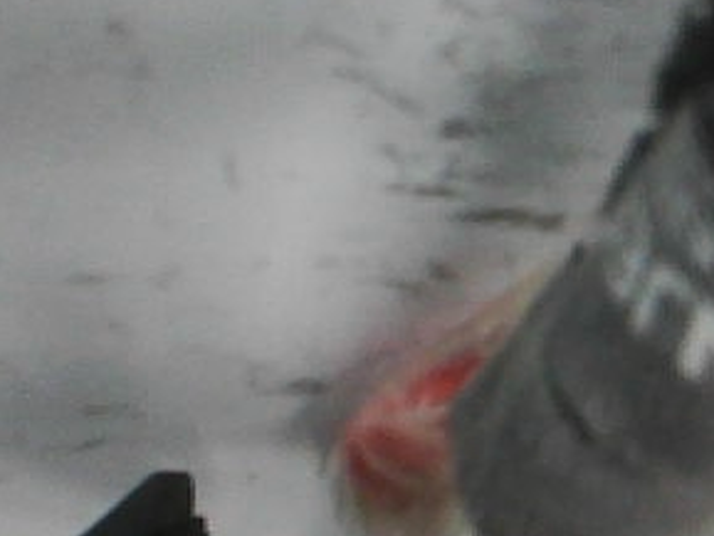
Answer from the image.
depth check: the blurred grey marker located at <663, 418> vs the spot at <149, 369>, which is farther the spot at <149, 369>
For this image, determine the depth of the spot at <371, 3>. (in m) 0.079 m
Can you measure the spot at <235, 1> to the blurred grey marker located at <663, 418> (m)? 0.038 m
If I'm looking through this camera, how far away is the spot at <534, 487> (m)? 0.085 m
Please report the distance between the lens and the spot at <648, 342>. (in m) 0.076 m
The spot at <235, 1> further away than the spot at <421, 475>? no
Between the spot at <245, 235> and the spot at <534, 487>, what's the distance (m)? 0.032 m
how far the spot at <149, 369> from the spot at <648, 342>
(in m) 0.057 m
